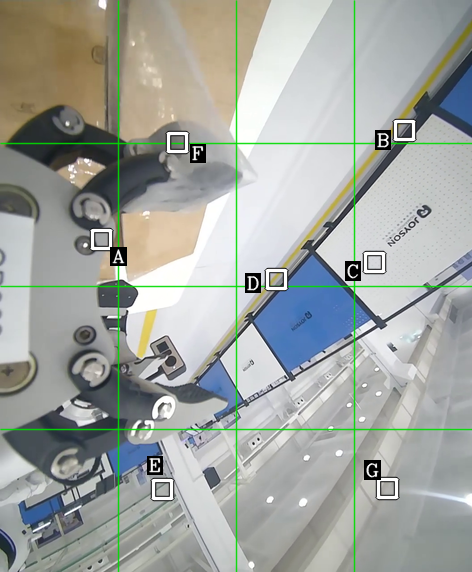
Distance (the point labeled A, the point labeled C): 231 centimetres
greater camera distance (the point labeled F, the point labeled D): The point labeled D
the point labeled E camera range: 563 centimetres
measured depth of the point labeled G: 380 centimetres
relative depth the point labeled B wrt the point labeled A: 159 centimetres
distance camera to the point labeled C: 194 centimetres
